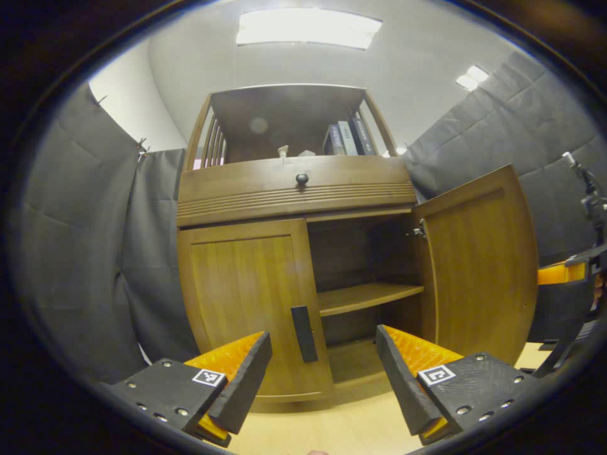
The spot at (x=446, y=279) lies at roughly 36.7cm from the camera.
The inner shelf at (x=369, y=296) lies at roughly 47.7cm from the camera.
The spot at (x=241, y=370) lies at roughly 8.6cm from the camera.
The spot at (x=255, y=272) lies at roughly 38.2cm from the camera.
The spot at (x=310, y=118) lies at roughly 82.8cm from the camera.
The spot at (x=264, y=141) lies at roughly 94.5cm from the camera.
